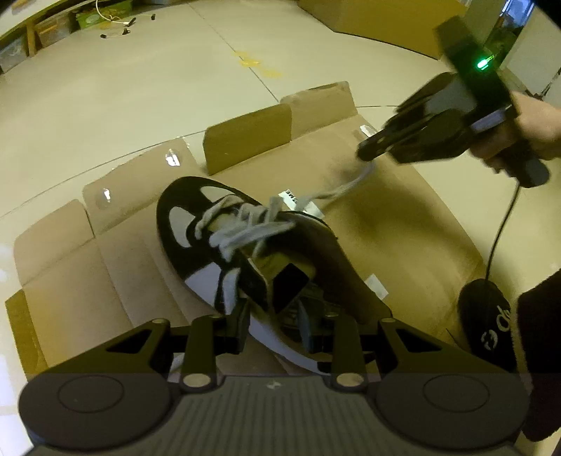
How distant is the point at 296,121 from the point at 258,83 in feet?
0.514

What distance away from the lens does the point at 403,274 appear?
0.278m

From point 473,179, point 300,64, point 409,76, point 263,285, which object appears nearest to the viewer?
point 263,285

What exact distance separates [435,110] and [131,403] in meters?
0.271

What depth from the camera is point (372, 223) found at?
0.303 meters

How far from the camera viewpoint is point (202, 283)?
19.7 cm

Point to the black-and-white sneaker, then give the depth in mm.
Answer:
(252, 252), 183 mm

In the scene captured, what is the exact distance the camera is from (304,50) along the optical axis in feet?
1.693

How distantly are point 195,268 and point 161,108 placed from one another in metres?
0.309

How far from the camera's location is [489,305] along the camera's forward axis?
0.262m

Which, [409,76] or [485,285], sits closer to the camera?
[485,285]

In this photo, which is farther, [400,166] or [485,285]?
[400,166]

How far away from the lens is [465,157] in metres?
0.419

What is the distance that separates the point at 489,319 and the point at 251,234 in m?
0.337

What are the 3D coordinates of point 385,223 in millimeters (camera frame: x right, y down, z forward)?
(141, -23, 305)

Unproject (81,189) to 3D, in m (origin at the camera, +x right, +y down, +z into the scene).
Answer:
(-0.253, -0.070, 0.274)

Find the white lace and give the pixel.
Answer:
[344,188]

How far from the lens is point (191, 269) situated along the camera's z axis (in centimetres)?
19.9

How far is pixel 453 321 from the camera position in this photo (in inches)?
10.34
